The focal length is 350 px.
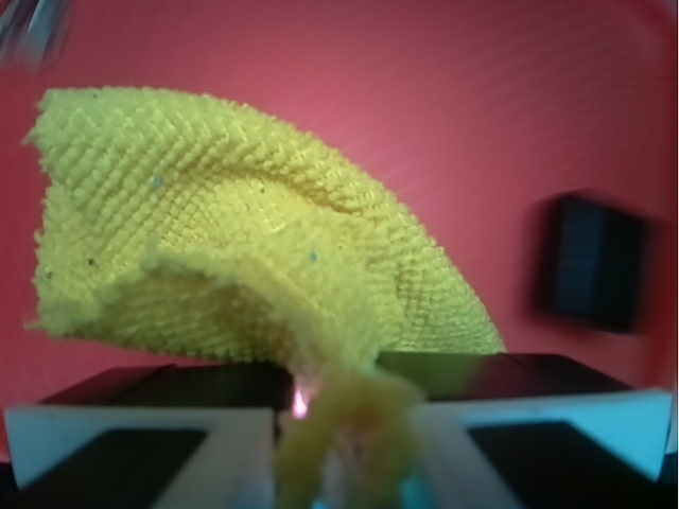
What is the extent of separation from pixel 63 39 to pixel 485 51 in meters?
0.181

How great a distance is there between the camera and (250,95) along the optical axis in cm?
13.7

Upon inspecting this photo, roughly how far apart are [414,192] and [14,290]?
0.165 meters

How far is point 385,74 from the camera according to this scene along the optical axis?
144mm

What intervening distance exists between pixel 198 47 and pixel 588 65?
0.180 m

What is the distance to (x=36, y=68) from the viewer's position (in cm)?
13.0

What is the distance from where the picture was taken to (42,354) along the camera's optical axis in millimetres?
129

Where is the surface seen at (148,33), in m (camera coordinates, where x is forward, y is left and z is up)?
(0.134, 0.071, 0.092)

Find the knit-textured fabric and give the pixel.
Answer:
(234, 233)

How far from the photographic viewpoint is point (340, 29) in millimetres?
142

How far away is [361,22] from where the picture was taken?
143 millimetres

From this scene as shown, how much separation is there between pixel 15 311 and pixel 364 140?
155 millimetres

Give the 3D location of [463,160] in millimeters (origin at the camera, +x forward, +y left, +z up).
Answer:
(147, -60, 42)

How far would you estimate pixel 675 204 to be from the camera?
0.156 meters

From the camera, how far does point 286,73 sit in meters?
0.139
